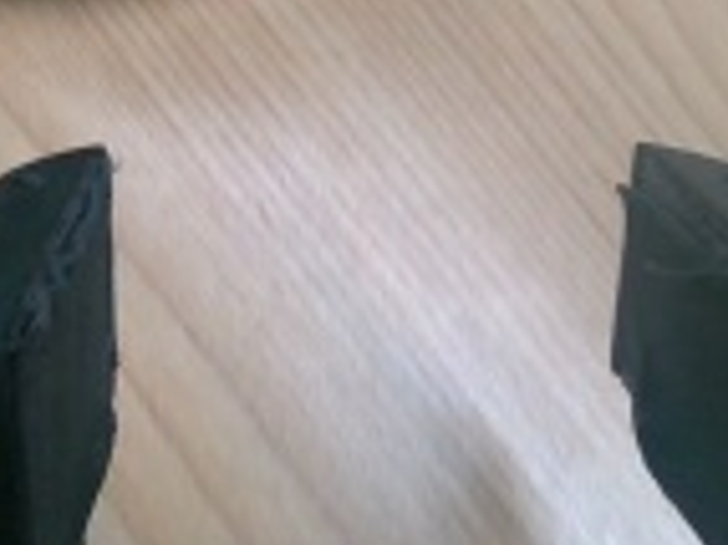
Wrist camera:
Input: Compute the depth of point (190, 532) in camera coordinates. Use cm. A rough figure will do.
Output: 14
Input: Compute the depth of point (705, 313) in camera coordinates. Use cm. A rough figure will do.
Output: 9
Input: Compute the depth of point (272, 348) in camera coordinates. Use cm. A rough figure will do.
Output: 15
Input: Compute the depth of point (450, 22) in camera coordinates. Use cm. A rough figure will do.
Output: 17
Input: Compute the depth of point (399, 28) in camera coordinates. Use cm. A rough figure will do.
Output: 17
